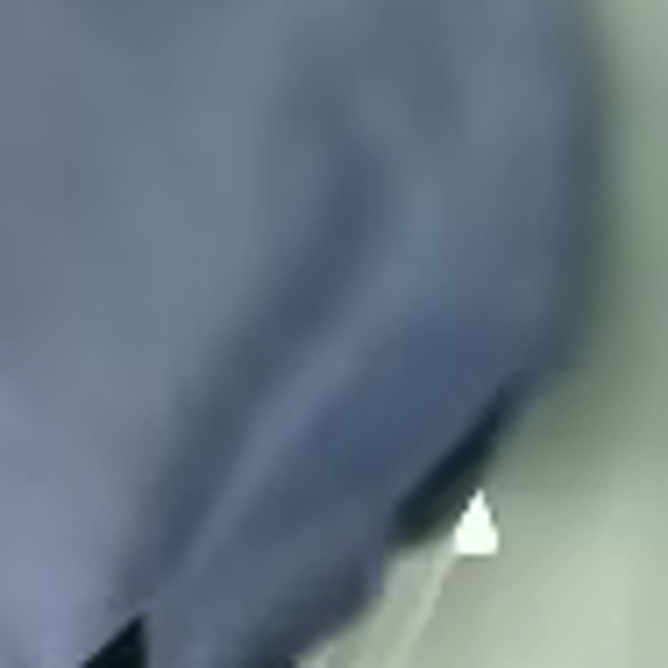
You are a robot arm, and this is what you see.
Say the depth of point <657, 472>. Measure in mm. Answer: Estimated at 170 millimetres.
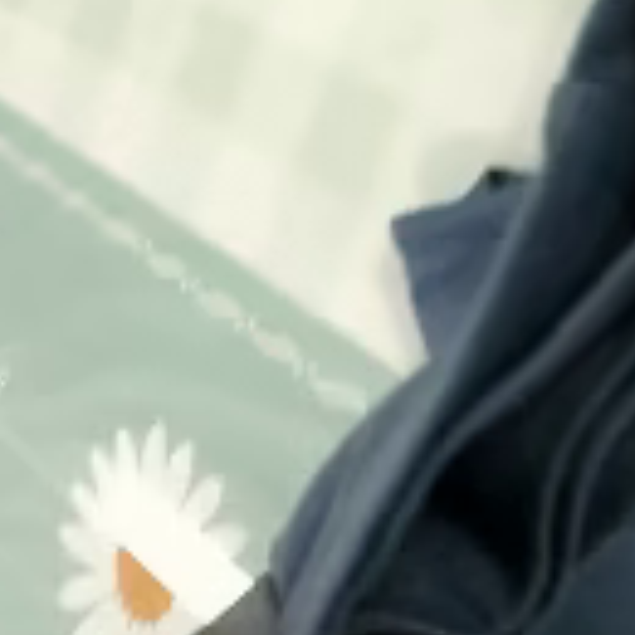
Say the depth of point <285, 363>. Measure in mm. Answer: Estimated at 425 millimetres.
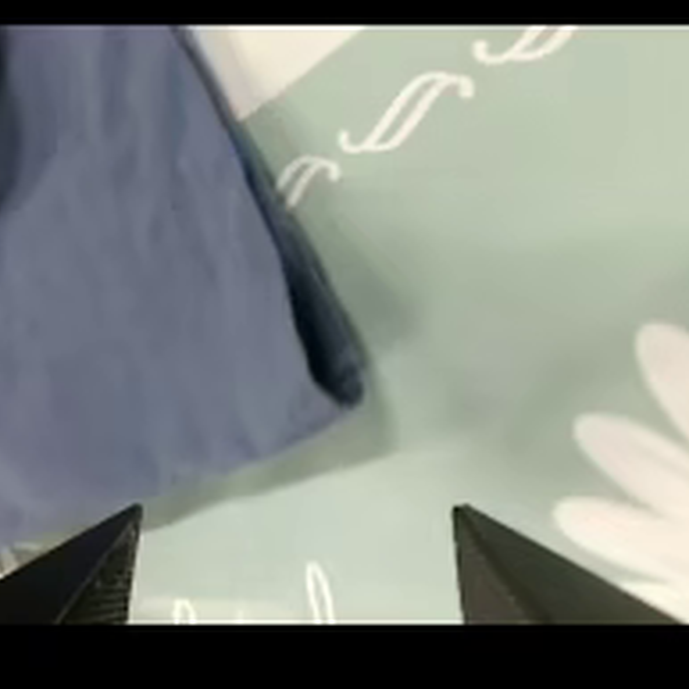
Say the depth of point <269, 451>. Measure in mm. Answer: Estimated at 235 millimetres.
